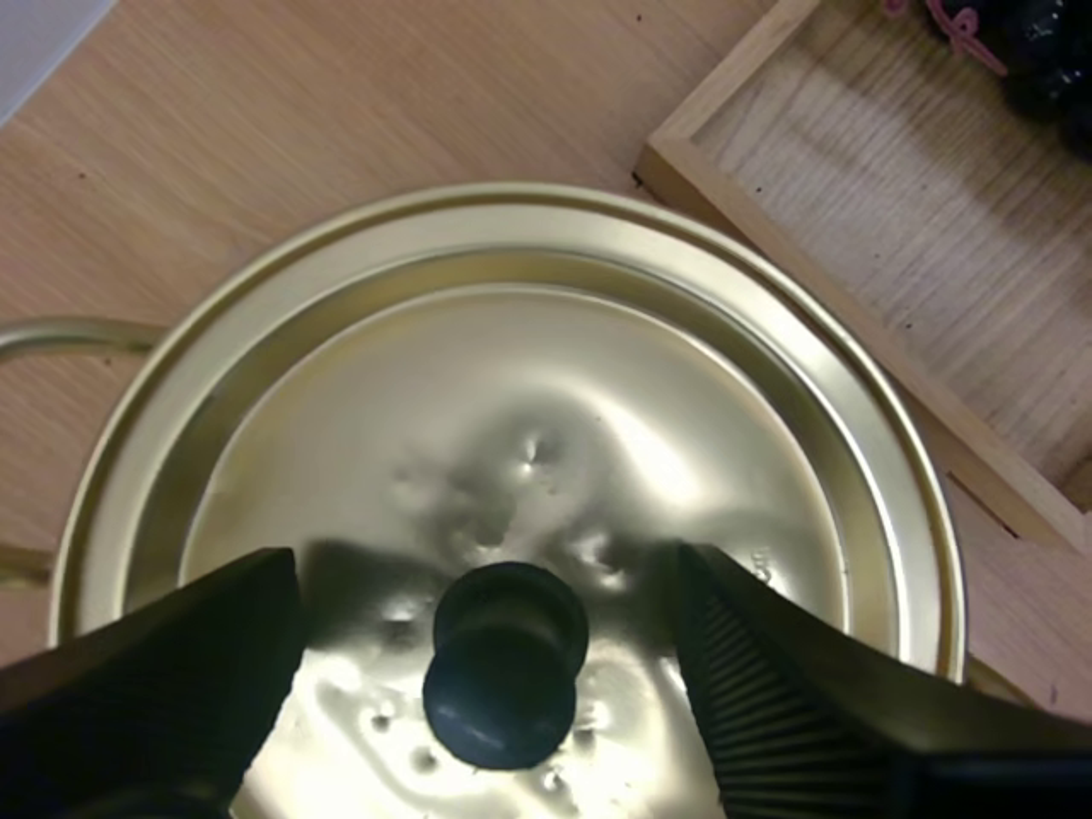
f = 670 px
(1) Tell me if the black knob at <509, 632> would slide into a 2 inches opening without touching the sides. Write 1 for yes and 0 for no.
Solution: 1
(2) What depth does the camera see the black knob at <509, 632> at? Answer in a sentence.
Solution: The black knob at <509, 632> sits 3.8 inches from the camera.
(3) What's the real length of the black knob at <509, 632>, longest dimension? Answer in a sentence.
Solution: The estimated length of the black knob at <509, 632> is 1.3 inches.
